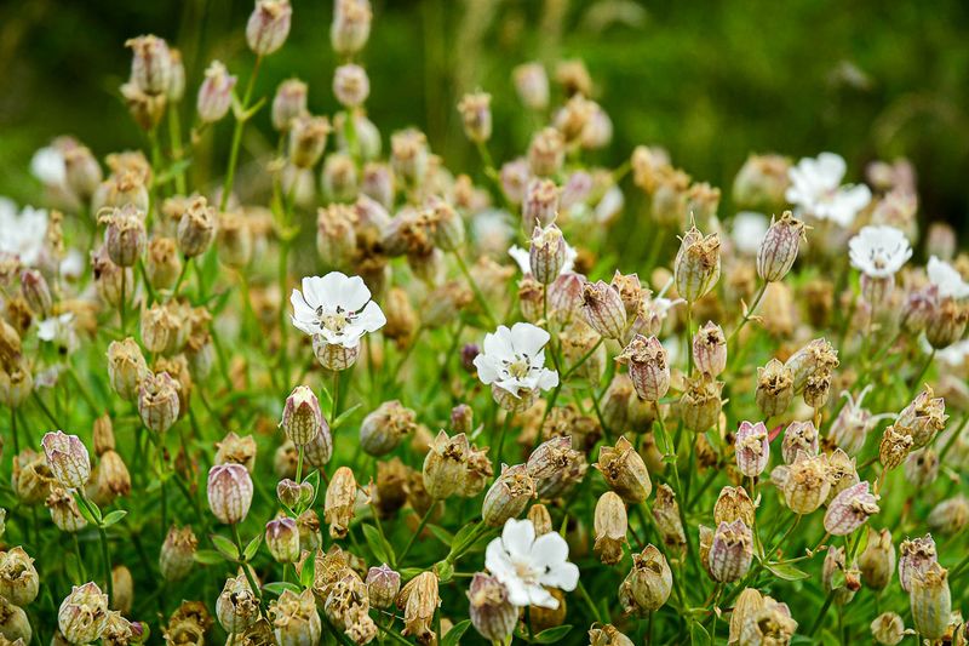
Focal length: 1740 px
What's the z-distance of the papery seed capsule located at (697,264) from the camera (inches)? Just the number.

15.7

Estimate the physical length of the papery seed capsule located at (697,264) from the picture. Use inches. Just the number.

0.6

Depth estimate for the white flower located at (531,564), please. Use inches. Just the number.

14.5

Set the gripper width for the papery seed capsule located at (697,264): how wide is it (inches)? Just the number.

0.4

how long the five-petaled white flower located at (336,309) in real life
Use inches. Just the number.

0.9

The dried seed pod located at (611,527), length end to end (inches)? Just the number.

0.6

